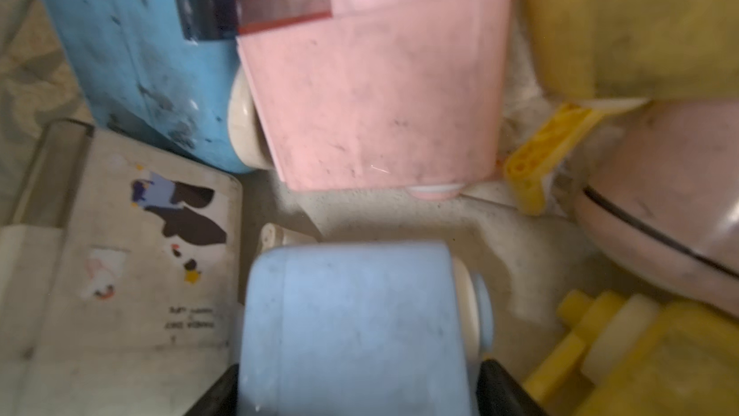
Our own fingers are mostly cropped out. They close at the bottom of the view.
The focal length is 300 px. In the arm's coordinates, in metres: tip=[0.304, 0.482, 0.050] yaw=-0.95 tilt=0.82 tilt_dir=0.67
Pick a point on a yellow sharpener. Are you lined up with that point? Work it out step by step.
Yellow sharpener: pixel (682, 400)
Going straight down, the gripper lands at: (361, 387)
Gap right in the image: about 0.083 m
Gap up in the image: about 0.001 m
Image right, in the arm's axes = (cos(yaw), sin(yaw)) = (cos(-0.95), sin(-0.95)) = (0.582, -0.813)
Image up, in the arm's axes = (-sin(yaw), cos(yaw)) = (0.813, 0.582)
Move = gap right * image right + gap up * image up = 0.083 * (0.582, -0.813) + 0.001 * (0.813, 0.582) = (0.049, -0.067) m
New position = tip + move = (0.304, 0.482) + (0.049, -0.067) = (0.353, 0.415) m
Length of the move = sqrt(0.049^2 + (-0.067)^2) = 0.083 m
Lined up (within 0.02 m)? 0.083 >= 0.02, so no
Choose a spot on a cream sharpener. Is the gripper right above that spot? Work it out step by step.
Cream sharpener: pixel (127, 262)
Going straight down, the gripper lands at: (361, 387)
Gap right in the image: about -0.069 m
Gap up in the image: about 0.033 m
Image right, in the arm's axes = (cos(yaw), sin(yaw)) = (cos(-0.95), sin(-0.95)) = (0.582, -0.813)
Image up, in the arm's axes = (-sin(yaw), cos(yaw)) = (0.813, 0.582)
Move = gap right * image right + gap up * image up = -0.069 * (0.582, -0.813) + 0.033 * (0.813, 0.582) = (-0.013, 0.075) m
New position = tip + move = (0.304, 0.482) + (-0.013, 0.075) = (0.291, 0.557) m
Length of the move = sqrt((-0.013)^2 + 0.075^2) = 0.076 m
Lined up (within 0.02 m)? 0.076 >= 0.02, so no
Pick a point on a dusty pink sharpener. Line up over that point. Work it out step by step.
Dusty pink sharpener: pixel (691, 210)
Going straight down, the gripper lands at: (361, 387)
Gap right in the image: about 0.092 m
Gap up in the image: about 0.045 m
Image right, in the arm's axes = (cos(yaw), sin(yaw)) = (cos(-0.95), sin(-0.95)) = (0.582, -0.813)
Image up, in the arm's axes = (-sin(yaw), cos(yaw)) = (0.813, 0.582)
Move = gap right * image right + gap up * image up = 0.092 * (0.582, -0.813) + 0.045 * (0.813, 0.582) = (0.090, -0.049) m
New position = tip + move = (0.304, 0.482) + (0.090, -0.049) = (0.394, 0.433) m
Length of the move = sqrt(0.090^2 + (-0.049)^2) = 0.102 m
Already lined up (within 0.02 m)? 0.102 >= 0.02, so no
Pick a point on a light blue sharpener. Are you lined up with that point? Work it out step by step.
Light blue sharpener: pixel (359, 331)
Going straight down, the gripper lands at: (361, 387)
Gap right in the image: about 0.001 m
Gap up in the image: about 0.015 m
Image right, in the arm's axes = (cos(yaw), sin(yaw)) = (cos(-0.95), sin(-0.95)) = (0.582, -0.813)
Image up, in the arm's axes = (-sin(yaw), cos(yaw)) = (0.813, 0.582)
Move = gap right * image right + gap up * image up = 0.001 * (0.582, -0.813) + 0.015 * (0.813, 0.582) = (0.013, 0.008) m
New position = tip + move = (0.304, 0.482) + (0.013, 0.008) = (0.317, 0.490) m
Length of the move = sqrt(0.013^2 + 0.008^2) = 0.015 m
Lined up (within 0.02 m)? 0.015 < 0.02, so yes
